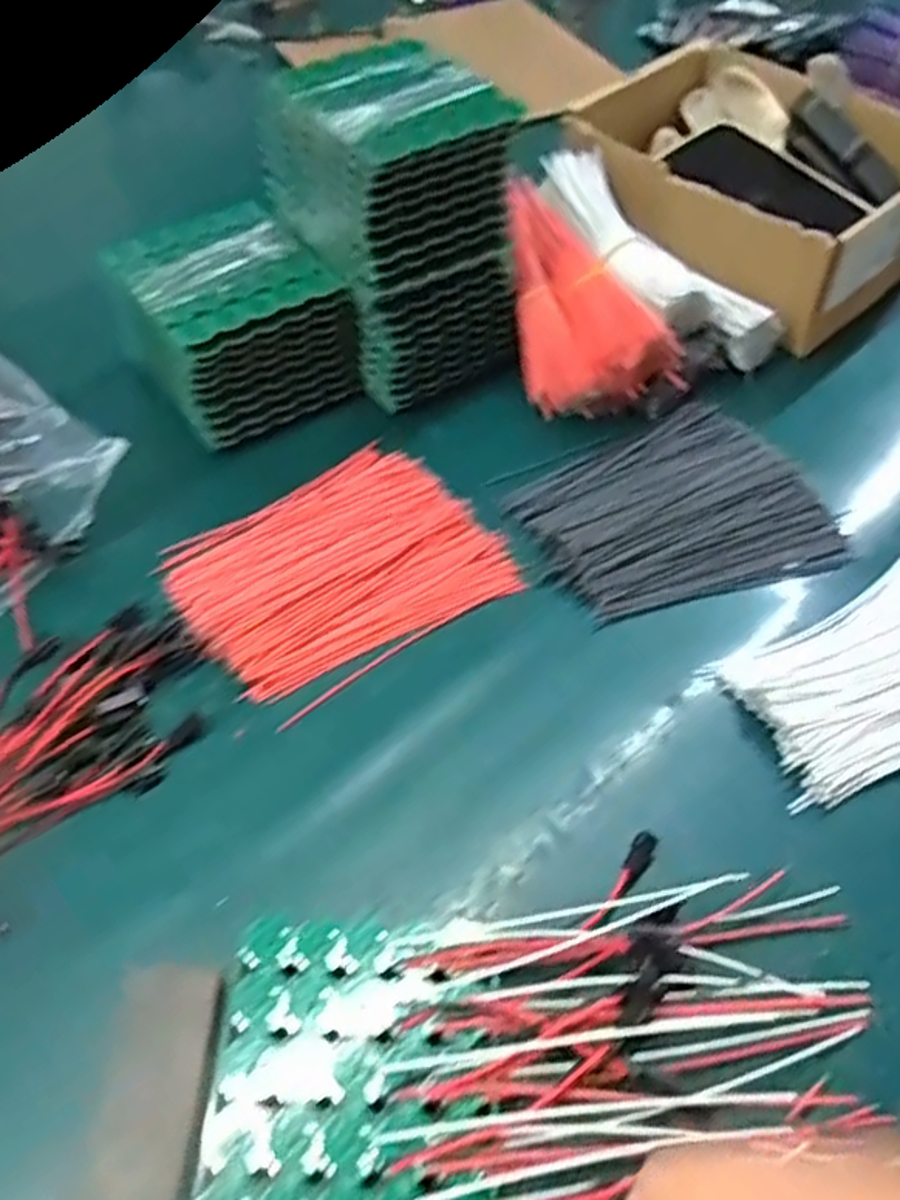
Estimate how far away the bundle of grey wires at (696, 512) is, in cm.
50.6
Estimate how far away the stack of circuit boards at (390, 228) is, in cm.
53.0
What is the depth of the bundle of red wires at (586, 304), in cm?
56.2
